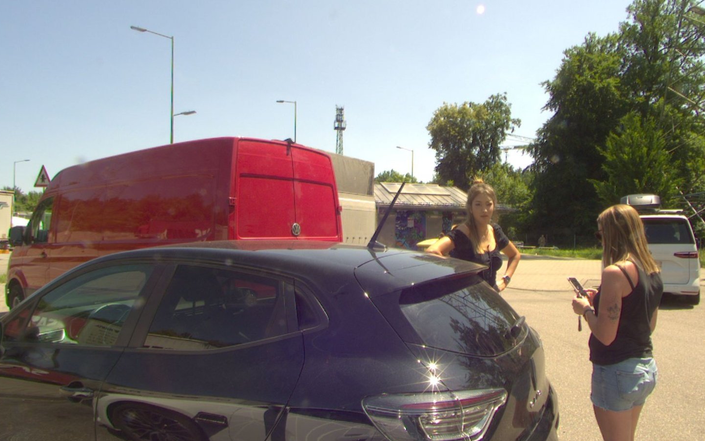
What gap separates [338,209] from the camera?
622 cm

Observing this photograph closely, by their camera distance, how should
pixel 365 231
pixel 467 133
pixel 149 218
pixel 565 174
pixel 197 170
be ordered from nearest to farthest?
pixel 197 170
pixel 149 218
pixel 365 231
pixel 565 174
pixel 467 133

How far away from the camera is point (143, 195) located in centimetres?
596

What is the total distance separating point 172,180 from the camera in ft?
18.5

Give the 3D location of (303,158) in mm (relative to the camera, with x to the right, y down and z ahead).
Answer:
(-583, -712, 5784)

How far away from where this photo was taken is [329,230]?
605 centimetres

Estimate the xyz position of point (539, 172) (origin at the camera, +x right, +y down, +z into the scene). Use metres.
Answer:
(21.27, -5.17, 53.55)

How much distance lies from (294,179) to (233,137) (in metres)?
0.84

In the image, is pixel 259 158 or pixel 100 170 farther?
pixel 100 170

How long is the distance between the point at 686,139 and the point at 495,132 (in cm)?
2205

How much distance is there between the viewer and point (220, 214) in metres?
5.00

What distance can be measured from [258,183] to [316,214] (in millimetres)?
913

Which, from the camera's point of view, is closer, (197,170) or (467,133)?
(197,170)

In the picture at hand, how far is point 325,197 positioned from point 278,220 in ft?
2.88

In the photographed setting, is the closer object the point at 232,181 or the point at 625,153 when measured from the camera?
the point at 232,181

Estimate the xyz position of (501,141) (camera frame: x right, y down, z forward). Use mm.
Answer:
(20554, -10431, 65300)

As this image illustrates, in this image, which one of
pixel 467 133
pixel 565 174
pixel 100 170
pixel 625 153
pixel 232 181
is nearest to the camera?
pixel 232 181

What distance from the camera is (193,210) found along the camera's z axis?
5.31 metres

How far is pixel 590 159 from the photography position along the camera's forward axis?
166 feet

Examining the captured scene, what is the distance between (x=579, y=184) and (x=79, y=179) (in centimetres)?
4918

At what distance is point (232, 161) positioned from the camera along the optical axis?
198 inches

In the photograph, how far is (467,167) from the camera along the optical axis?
6417 cm

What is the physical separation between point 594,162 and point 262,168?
5667cm
